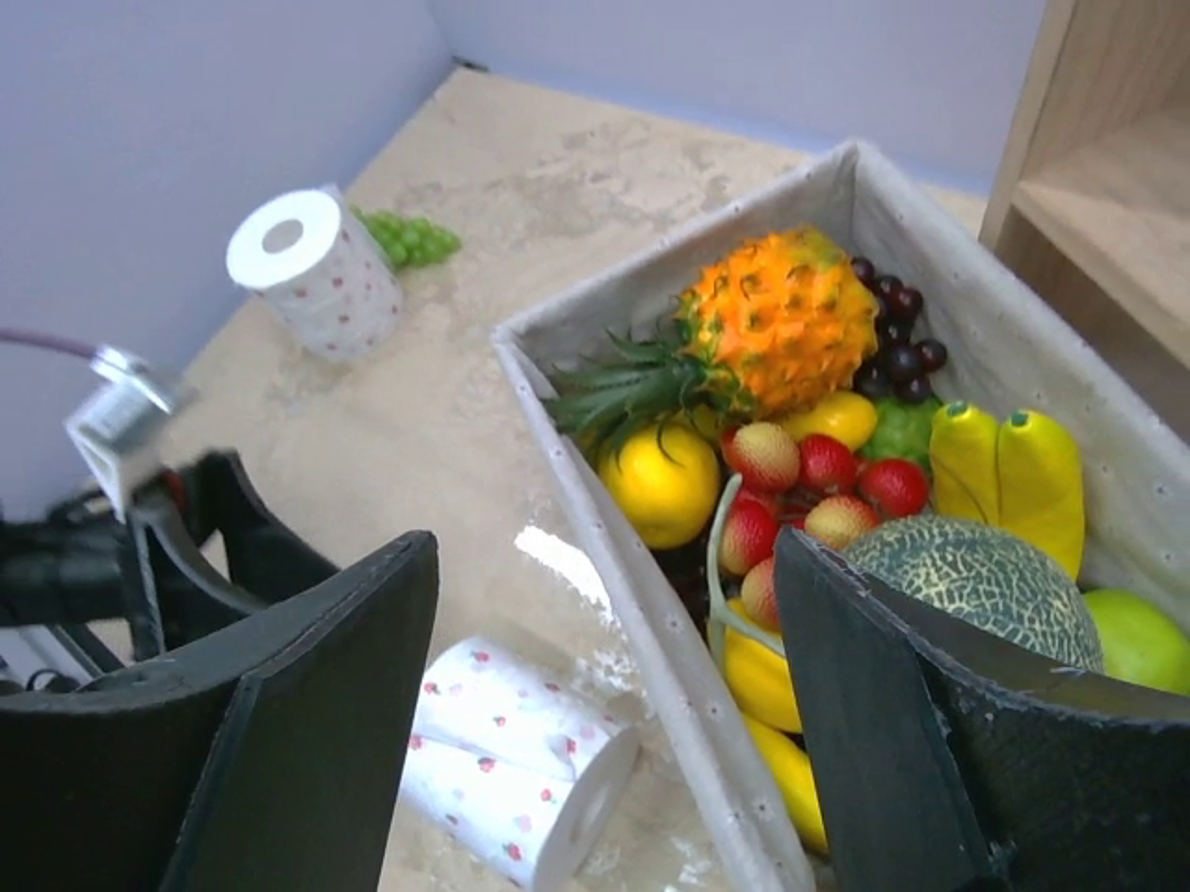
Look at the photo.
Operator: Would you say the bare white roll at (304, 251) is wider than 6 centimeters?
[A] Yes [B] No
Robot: [A]
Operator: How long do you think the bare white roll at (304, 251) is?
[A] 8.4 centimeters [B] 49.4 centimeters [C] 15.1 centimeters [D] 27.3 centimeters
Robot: [C]
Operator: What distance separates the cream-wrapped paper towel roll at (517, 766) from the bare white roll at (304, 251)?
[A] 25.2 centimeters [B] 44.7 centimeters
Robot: [B]
